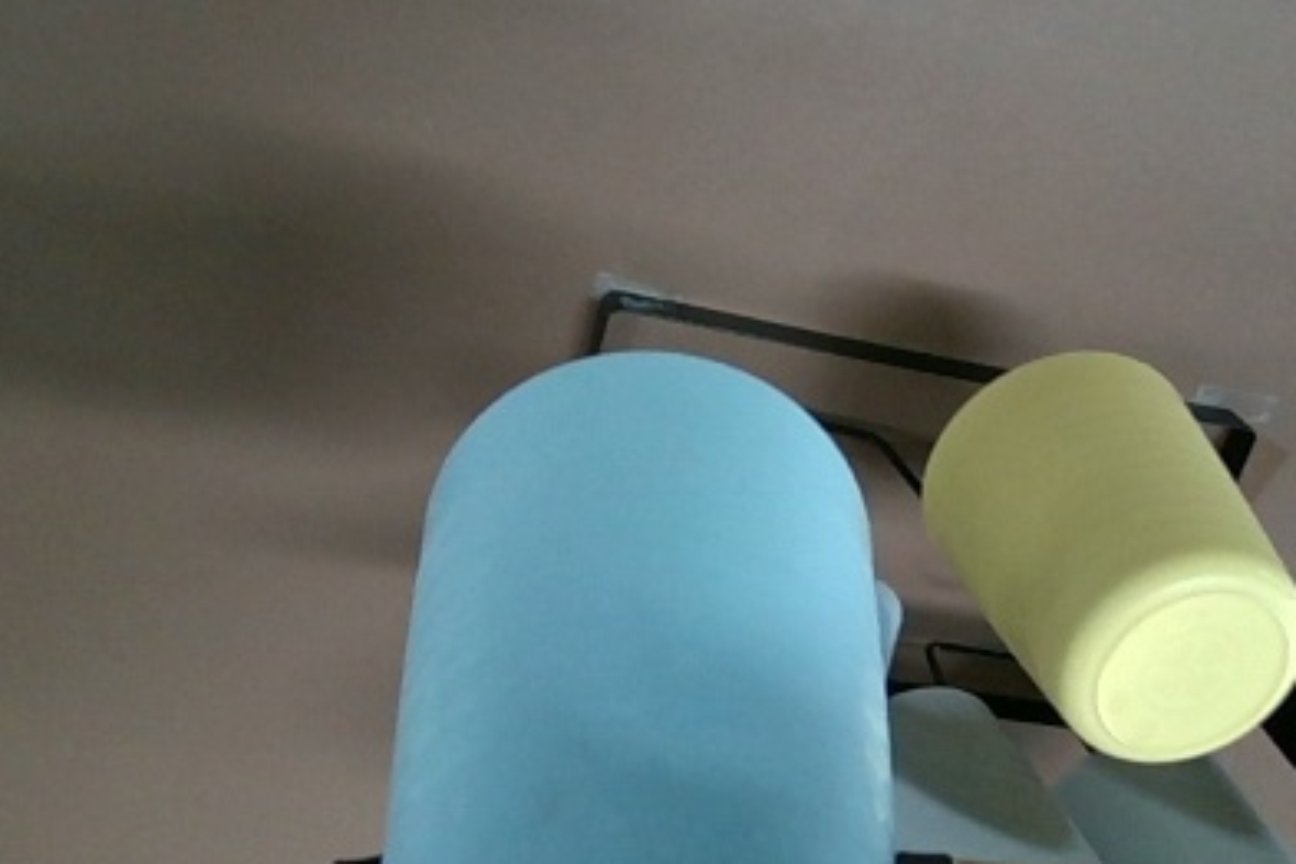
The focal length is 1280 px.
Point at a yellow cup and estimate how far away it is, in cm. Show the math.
Pixel: (1099, 532)
Opposite edges: (998, 379), (1235, 736)
Size in pixels = sqrt((1235 - 998)**2 + (736 - 379)**2) = 429 px
Real size ~ 9.8 cm
Depth = focal length * real size / size in pixels = 1280 * 9.8 / 429 = 29.2 cm
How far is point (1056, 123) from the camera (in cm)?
38.8
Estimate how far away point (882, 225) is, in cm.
39.3
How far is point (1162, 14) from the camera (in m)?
0.379
